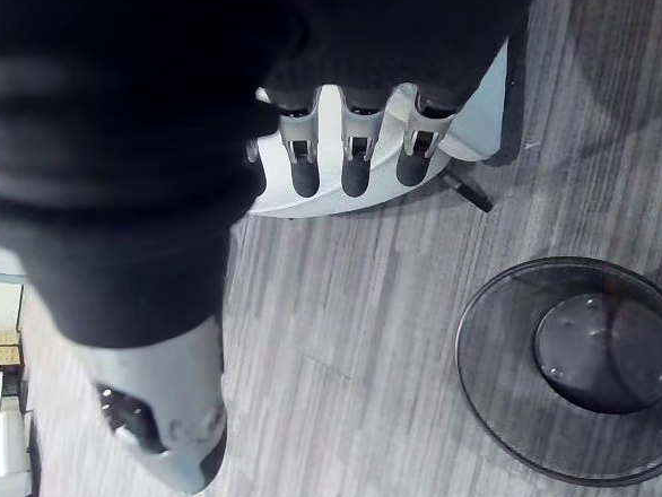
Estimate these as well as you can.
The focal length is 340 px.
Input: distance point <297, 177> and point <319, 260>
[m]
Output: 0.789 metres
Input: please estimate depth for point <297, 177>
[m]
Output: 0.162 metres
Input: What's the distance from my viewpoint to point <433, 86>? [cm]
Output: 8.2 centimetres
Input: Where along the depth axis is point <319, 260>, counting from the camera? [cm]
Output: 94.8 centimetres
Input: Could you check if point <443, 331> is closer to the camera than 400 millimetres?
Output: no
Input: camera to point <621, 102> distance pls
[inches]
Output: 20.3 inches
